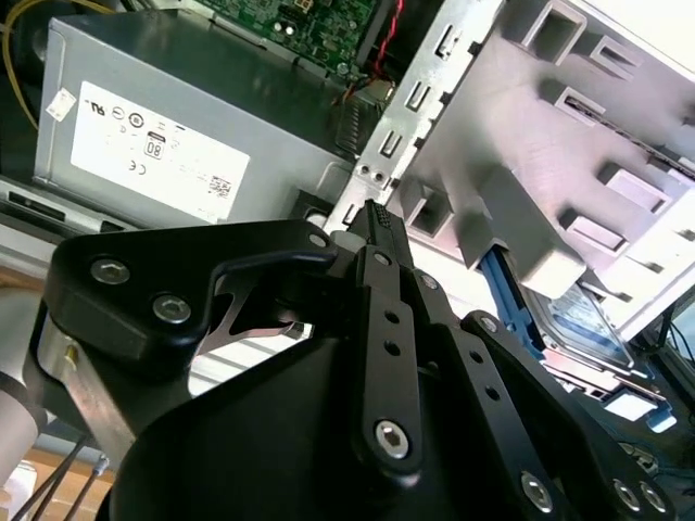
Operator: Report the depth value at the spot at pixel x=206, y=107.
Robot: Roughly 19.0 cm
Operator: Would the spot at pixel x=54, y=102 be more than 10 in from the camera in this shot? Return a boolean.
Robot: False
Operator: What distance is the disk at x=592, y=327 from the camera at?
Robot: Roughly 30.8 cm
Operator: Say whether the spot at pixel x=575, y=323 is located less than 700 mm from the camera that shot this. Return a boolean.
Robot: True
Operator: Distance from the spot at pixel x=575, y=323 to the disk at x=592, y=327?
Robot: Roughly 2.0 cm
